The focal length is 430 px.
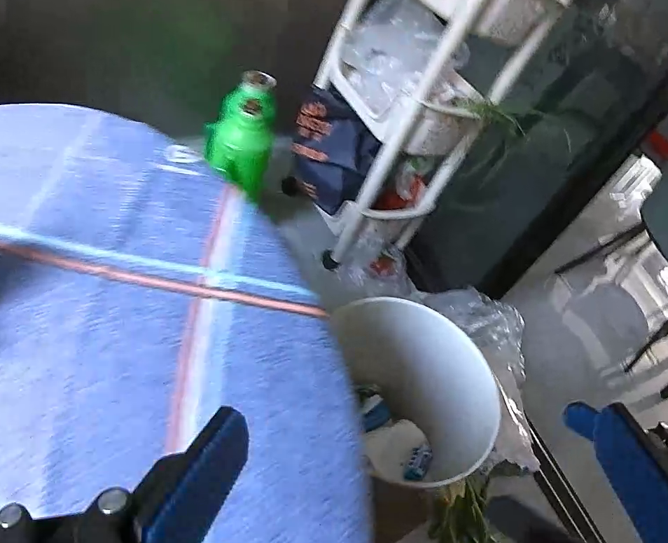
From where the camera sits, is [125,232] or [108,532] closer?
[108,532]

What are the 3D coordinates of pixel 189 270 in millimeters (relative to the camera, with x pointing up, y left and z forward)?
(1, 95, 272)

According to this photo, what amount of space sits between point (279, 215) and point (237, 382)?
0.938m

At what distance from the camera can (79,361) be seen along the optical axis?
0.211m

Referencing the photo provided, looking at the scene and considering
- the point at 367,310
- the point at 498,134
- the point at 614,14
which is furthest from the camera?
the point at 498,134

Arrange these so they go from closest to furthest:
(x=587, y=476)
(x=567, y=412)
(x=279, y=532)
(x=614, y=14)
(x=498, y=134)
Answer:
(x=279, y=532) < (x=567, y=412) < (x=614, y=14) < (x=498, y=134) < (x=587, y=476)

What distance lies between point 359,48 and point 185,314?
83.4 cm

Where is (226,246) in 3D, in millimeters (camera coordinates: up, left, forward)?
(17, 75, 293)

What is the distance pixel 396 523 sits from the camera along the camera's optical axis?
0.542 m

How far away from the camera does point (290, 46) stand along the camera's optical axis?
105.8 cm

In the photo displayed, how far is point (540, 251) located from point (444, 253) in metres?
0.258

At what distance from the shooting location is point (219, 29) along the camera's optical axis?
931mm

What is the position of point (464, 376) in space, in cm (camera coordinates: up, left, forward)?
(-11.5, -14.0, 44.5)

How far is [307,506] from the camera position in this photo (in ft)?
0.660

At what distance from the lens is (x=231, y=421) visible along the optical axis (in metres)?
0.105

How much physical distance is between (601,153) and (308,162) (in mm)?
618

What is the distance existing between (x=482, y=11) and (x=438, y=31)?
0.580ft

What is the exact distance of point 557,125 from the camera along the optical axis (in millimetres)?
715

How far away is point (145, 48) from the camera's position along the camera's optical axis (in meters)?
0.881

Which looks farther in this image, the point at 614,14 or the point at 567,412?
the point at 614,14

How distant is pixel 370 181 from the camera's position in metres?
0.878

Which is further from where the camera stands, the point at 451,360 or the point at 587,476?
the point at 587,476

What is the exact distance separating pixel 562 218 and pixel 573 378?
0.696m
